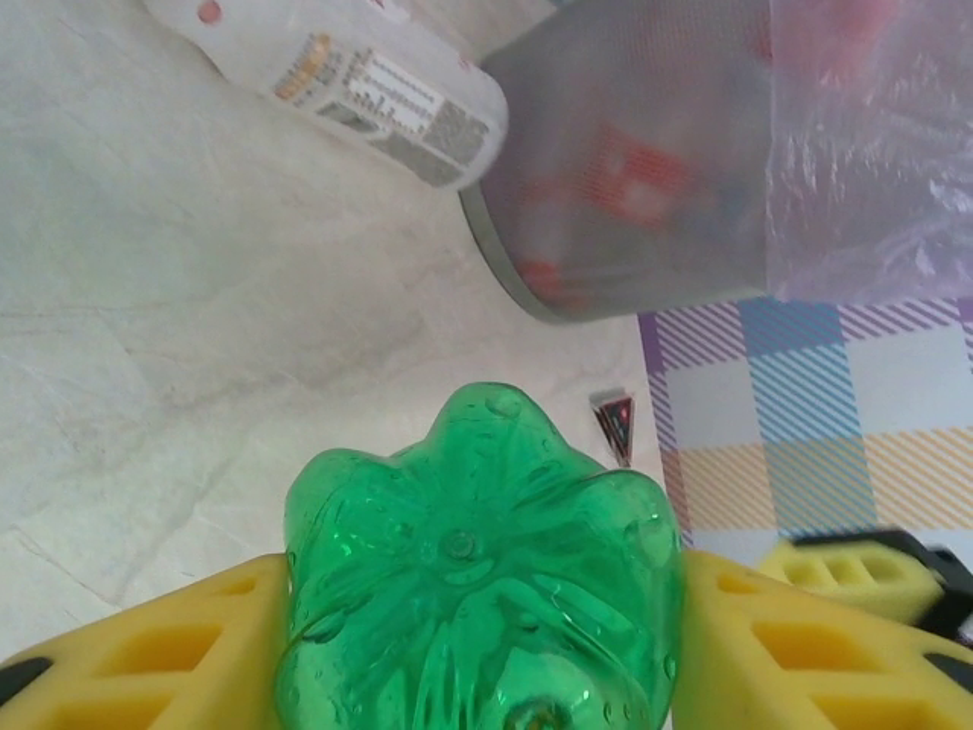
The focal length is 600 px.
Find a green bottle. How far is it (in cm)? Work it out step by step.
Position in the image: (488, 578)
Opposite edges: (289, 556), (680, 556)
Apparent span = 680 − 289 = 391 px
Real span ≈ 5.3 cm
Depth = focal length × real span ÷ apparent span = 600 × 5.3 ÷ 391 = 8.1 cm
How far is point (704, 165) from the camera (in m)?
0.29
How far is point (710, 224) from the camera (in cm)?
30.8
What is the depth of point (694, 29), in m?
0.29
